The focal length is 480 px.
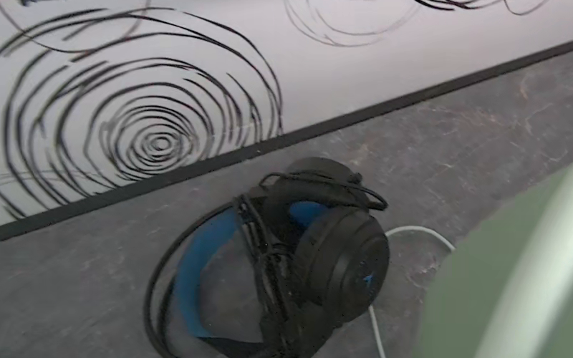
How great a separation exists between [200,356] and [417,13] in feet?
1.477

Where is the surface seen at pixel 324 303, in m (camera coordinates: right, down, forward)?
(0.038, 0.097, 0.428)

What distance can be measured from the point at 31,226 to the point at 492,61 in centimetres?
64.1

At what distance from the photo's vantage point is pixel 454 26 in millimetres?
643

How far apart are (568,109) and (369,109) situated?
0.953ft

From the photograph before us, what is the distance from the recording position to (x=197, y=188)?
616 mm

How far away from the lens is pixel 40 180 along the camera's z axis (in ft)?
2.082

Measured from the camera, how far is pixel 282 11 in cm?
57.0

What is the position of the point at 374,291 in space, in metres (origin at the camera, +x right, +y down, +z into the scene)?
(0.087, 0.099, 0.465)

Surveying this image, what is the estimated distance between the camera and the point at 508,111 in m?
0.626

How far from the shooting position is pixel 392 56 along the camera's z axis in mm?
652

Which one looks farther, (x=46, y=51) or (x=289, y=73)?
(x=289, y=73)

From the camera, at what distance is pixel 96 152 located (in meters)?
0.632

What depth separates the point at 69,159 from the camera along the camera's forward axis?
2.063 ft

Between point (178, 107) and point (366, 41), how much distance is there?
0.243 metres

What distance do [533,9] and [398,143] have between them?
31.5 cm

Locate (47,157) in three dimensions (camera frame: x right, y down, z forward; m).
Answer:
(-0.247, -0.029, 0.619)

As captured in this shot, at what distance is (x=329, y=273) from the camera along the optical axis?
0.422 meters

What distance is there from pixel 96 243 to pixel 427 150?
38.2 cm
